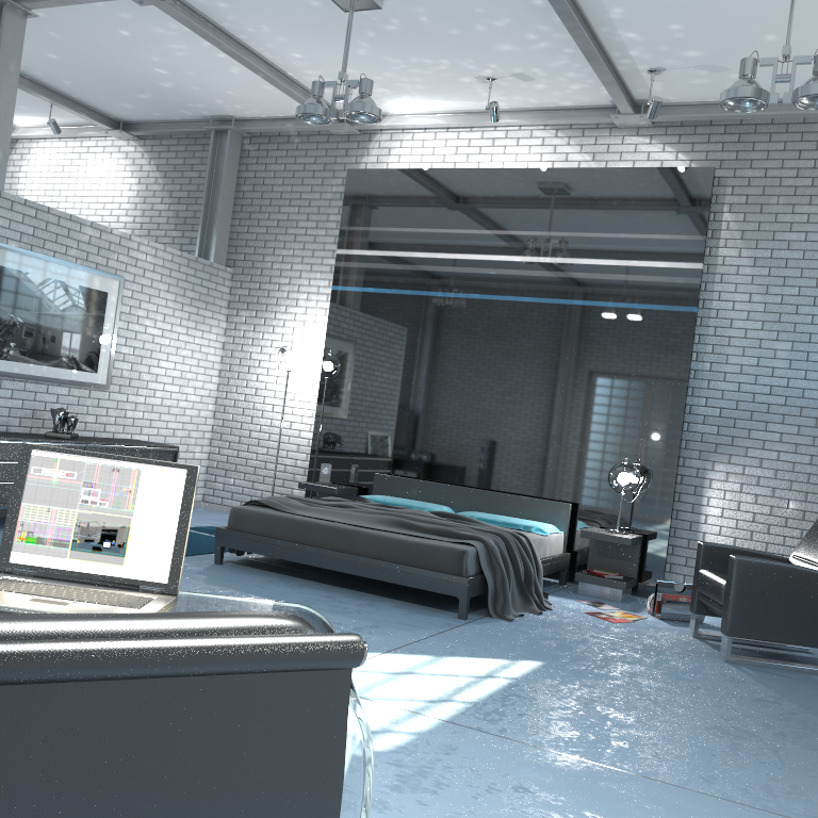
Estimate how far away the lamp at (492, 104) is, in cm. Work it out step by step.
Edge pixels: (490, 77), (492, 123)
True span: about 37.4 cm
Span in pixels = sqrt((492 - 490)^2 + (123 - 77)^2) = 46 px
Focal length: about 940 px
Depth = focal length * true span / span in pixels = 940 * 37.4 / 46 = 764.3 cm
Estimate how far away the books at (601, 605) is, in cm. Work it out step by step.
Edge pixels: (577, 602), (620, 608)
True span: about 32.0 cm
Span in pixels = sqrt((620 - 577)^2 + (608 - 602)^2) = 43 px
Depth = focal length * true span / span in pixels = 940 * 32.0 / 43 = 699.5 cm
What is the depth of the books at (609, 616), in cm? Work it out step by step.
Edge pixels: (585, 611), (640, 618)
True span: about 38.0 cm
Span in pixels = sqrt((640 - 585)^2 + (618 - 611)^2) = 55 px
Depth = focal length * true span / span in pixels = 940 * 38.0 / 55 = 649.5 cm
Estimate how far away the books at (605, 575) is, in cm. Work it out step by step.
Edge pixels: (586, 571), (623, 578)
True span: about 29.2 cm
Span in pixels = sqrt((623 - 586)^2 + (578 - 571)^2) = 38 px
Depth = focal length * true span / span in pixels = 940 * 29.2 / 38 = 722.3 cm
